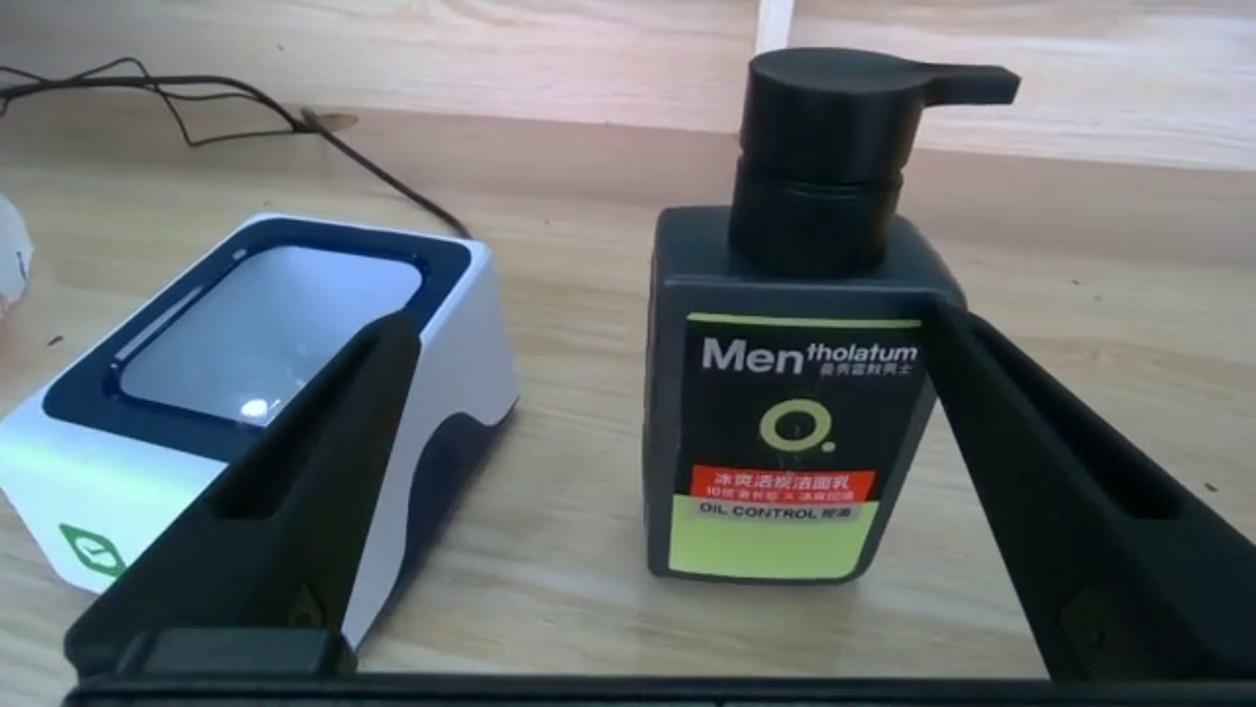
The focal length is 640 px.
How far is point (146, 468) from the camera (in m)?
0.145
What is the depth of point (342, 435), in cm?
9.0
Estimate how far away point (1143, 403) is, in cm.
24.5
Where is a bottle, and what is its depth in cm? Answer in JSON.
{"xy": [799, 275], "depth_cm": 12.5}
